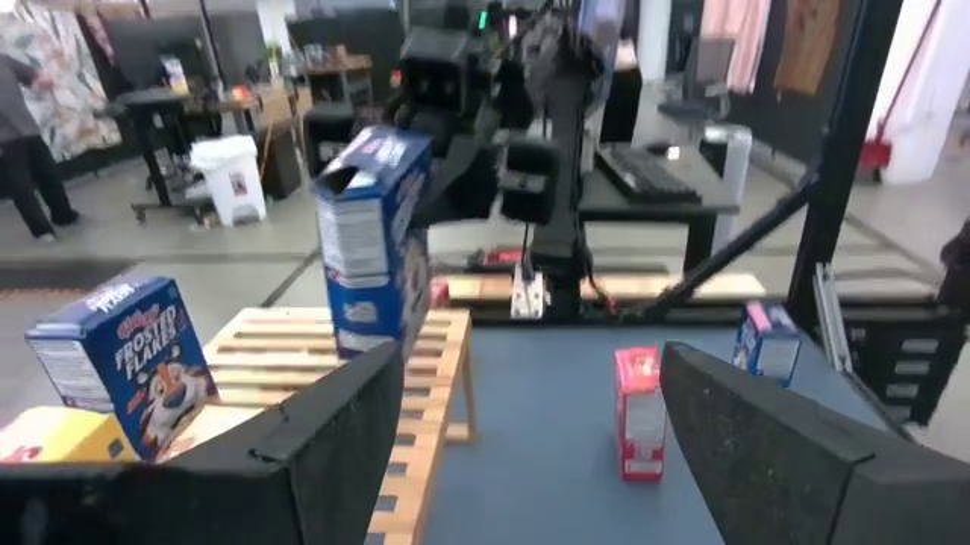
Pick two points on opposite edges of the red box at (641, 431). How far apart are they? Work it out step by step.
Actual size ≈ 13.3 cm
Edge pixels: (639, 349), (643, 479)
Size in pixels = sqrt((643 - 639)^2 + (479 - 349)^2) = 130 px
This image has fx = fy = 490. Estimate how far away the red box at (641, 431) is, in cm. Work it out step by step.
Distance = focal length * actual size / size in pixels = 490 * 13.3 / 130 = 50.1 cm
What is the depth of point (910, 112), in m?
3.41
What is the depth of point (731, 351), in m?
0.69
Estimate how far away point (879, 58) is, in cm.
57.6
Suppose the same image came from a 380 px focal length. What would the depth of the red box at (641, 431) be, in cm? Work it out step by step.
Distance = focal length * actual size / size in pixels = 380 * 13.3 / 130 = 38.9 cm
